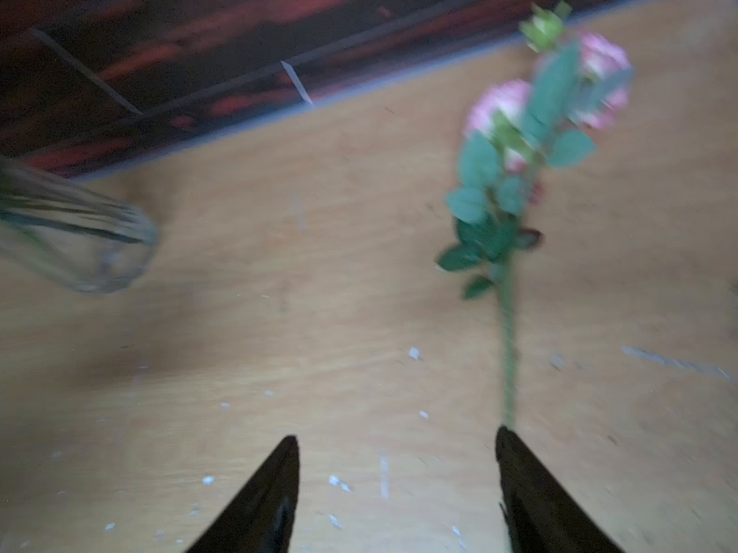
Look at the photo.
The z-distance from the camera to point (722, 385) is 0.191 m.
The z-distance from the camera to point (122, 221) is 0.372 m.
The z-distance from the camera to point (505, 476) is 0.083 m.
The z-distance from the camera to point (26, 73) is 0.391 m.
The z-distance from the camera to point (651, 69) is 0.284 m.
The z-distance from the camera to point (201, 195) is 0.420 m.
